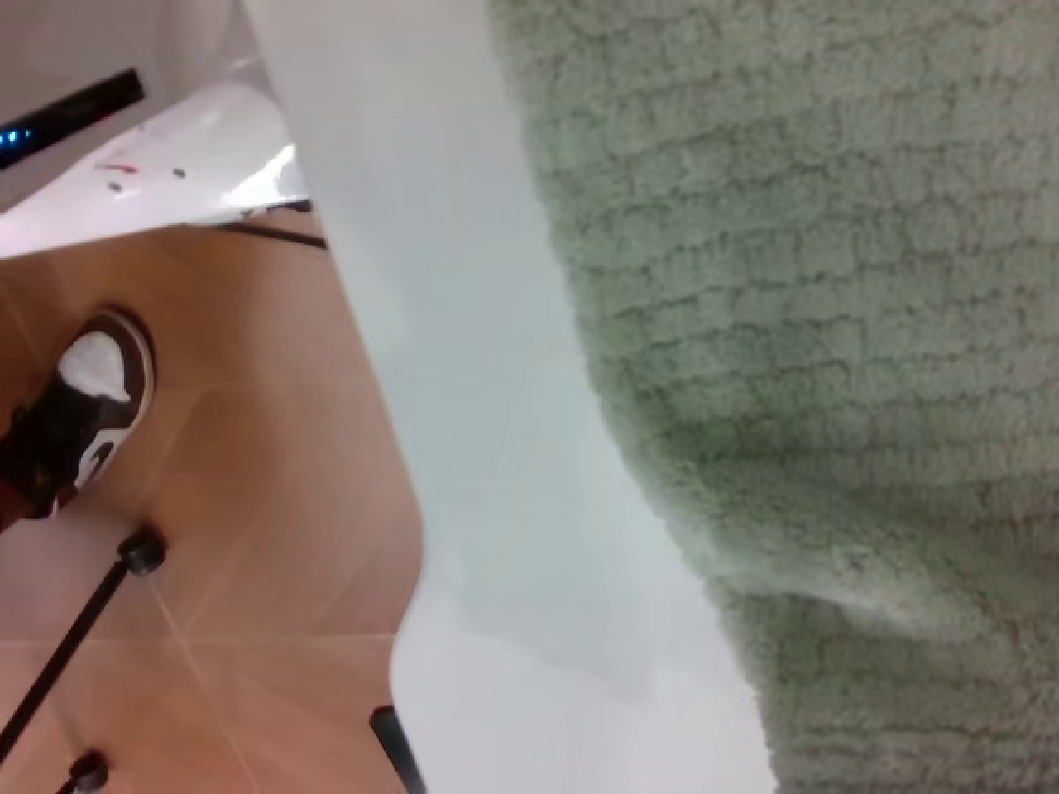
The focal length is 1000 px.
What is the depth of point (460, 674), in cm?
22.9
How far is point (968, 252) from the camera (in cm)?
15.4
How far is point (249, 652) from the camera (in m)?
1.328
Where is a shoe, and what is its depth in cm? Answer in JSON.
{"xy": [83, 406], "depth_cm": 113.5}
